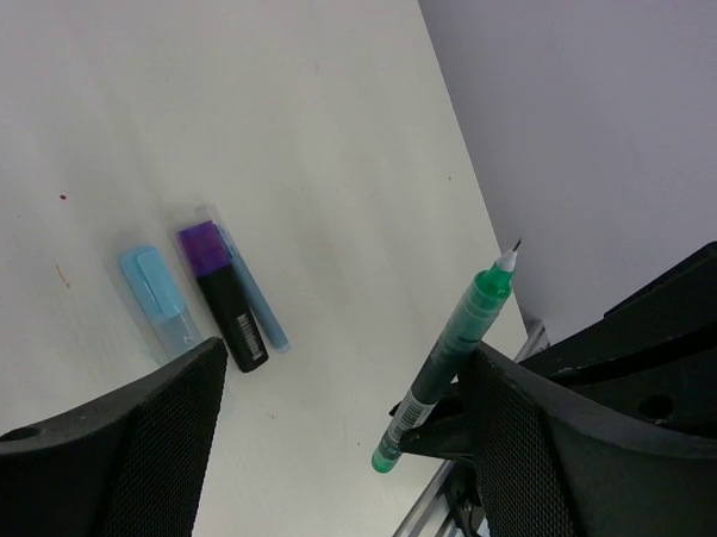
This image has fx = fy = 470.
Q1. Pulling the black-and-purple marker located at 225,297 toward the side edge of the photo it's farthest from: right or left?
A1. right

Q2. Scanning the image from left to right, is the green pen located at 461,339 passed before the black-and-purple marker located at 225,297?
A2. no

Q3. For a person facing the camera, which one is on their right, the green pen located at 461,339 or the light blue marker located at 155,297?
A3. the light blue marker

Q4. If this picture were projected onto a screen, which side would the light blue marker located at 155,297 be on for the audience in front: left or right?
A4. left

